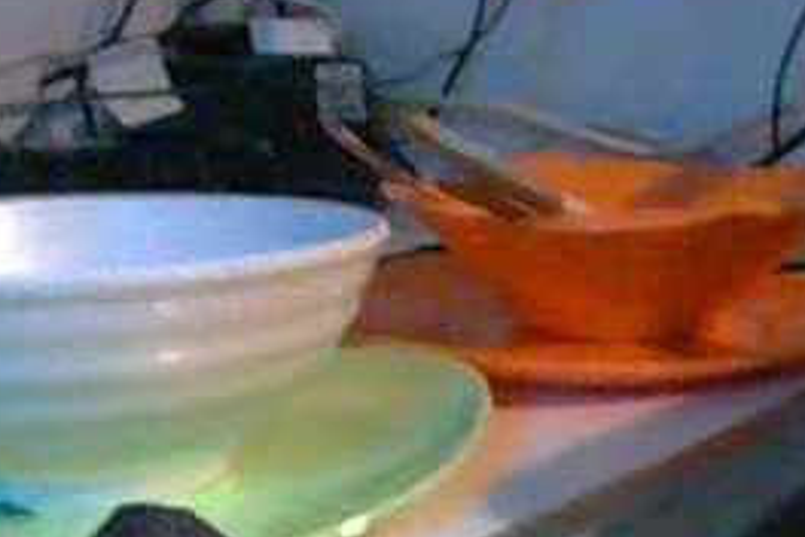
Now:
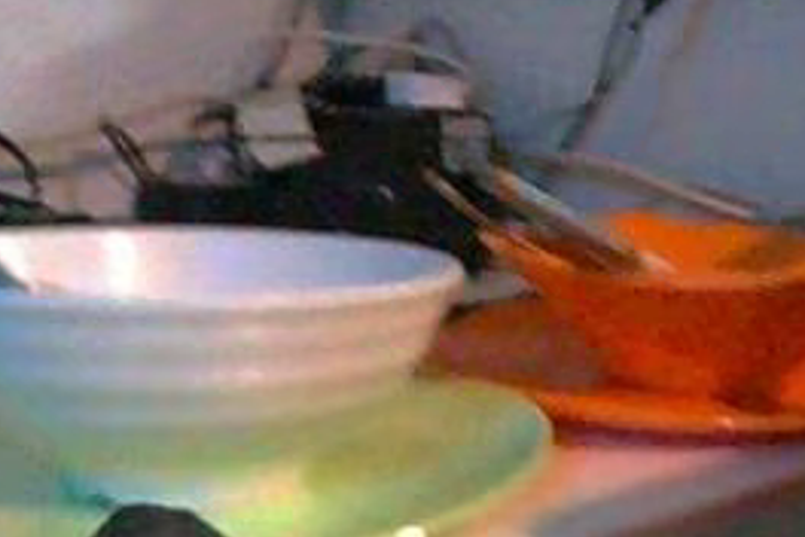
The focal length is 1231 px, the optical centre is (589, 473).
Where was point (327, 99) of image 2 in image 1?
[187, 50]
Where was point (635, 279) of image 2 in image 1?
[559, 224]
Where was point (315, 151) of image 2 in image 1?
[179, 106]
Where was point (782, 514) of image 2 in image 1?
[739, 462]
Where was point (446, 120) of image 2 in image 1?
[320, 67]
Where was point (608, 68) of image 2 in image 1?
[487, 4]
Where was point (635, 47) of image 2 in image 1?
out of view
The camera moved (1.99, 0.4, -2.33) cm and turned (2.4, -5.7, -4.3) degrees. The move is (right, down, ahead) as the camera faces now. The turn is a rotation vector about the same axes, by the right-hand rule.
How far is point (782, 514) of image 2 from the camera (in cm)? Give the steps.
In image 1: (739, 462)
Lens distortion: small
Without the rotation = (739, 462) rotated by (-2.4, 5.7, 4.3) degrees = (864, 530)
Shift in x = 864 - 782 = 82 px
Pixels from centre = 864 - 589 = 275 px
Depth = (focal length × move right - pixels from centre × move ahead) / shift = (1231 × 1.99 - 275 × (-2.33)) / 82 = (2449.69 - (-640.75)) / 82 = 3090.44 / 82 = 37.7 cm
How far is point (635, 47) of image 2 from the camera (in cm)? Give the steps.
In image 1: out of view, so can't triangulate
Depth by eye ≈ 75.8 cm
